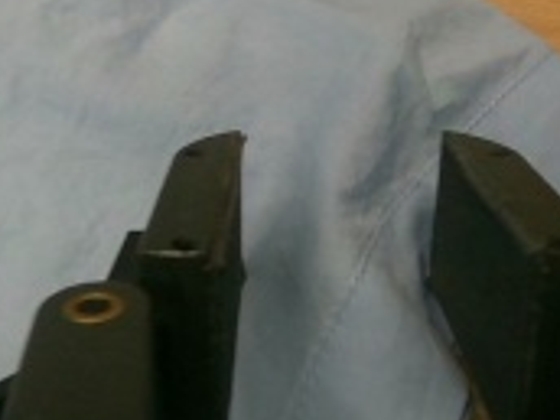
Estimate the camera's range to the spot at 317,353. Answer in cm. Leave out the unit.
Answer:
9.0
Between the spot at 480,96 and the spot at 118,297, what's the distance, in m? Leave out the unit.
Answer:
0.068
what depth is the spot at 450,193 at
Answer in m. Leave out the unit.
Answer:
0.090
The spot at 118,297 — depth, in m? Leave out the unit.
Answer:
0.070
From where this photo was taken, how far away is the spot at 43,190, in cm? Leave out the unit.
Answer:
11.8
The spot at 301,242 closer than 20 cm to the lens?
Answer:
Yes.
